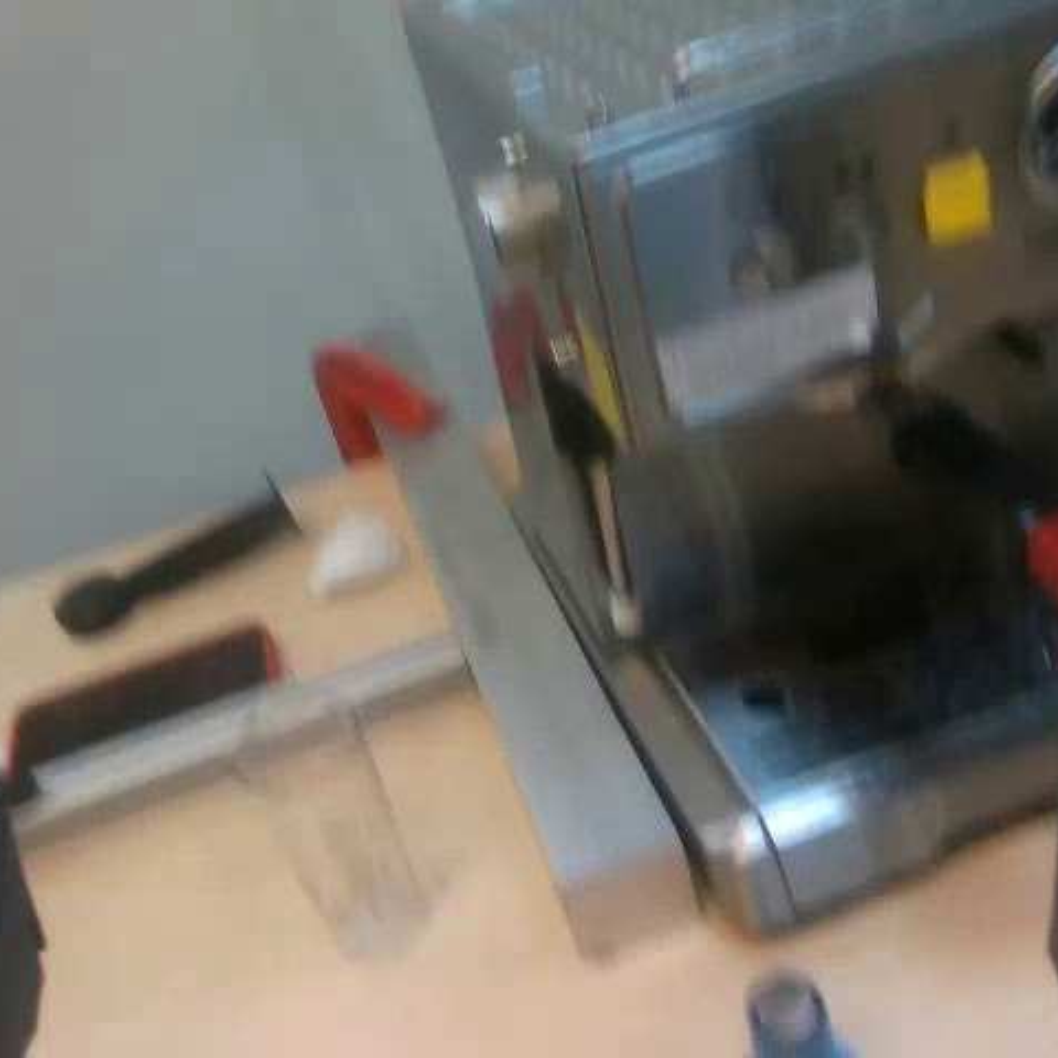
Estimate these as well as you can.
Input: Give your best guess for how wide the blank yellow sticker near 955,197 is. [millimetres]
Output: I'd say 22 millimetres.
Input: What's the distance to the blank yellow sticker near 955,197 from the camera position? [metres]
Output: 0.391 metres from the camera.
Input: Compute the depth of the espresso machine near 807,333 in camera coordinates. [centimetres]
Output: Close to 40.6 centimetres.
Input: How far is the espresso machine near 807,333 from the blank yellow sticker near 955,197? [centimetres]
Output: Straight line: 5.6 centimetres.
